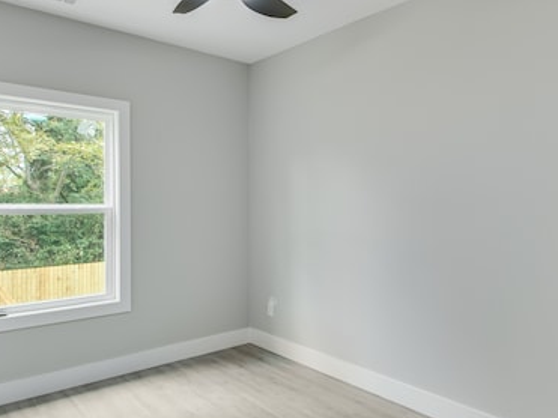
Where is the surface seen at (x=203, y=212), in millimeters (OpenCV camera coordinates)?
(-658, 31, 4237)

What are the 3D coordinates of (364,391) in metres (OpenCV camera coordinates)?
(0.62, 1.31, 3.31)

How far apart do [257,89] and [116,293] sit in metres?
2.19

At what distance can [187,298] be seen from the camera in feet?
13.6

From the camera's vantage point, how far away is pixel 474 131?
2.63m

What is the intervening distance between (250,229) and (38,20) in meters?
2.37

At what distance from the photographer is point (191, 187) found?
4.15m

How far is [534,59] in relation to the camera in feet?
7.70

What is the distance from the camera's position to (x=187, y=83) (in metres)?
4.11

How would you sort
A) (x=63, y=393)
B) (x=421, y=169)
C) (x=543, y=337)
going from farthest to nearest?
(x=63, y=393) → (x=421, y=169) → (x=543, y=337)

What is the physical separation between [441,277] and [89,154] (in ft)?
9.06

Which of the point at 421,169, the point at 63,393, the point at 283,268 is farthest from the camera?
the point at 283,268

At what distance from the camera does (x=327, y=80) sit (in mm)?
3662

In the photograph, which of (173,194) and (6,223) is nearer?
(6,223)

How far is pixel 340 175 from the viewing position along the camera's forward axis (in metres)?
3.54

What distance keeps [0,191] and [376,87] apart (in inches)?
106

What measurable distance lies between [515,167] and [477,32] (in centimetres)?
84

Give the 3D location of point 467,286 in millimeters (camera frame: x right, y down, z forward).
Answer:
(1116, 457, 2668)

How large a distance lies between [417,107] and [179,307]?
2570 mm

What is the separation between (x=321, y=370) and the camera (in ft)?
12.2

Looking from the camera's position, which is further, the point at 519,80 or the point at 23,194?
the point at 23,194

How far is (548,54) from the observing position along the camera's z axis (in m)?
2.29

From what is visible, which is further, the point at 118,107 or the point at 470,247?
the point at 118,107
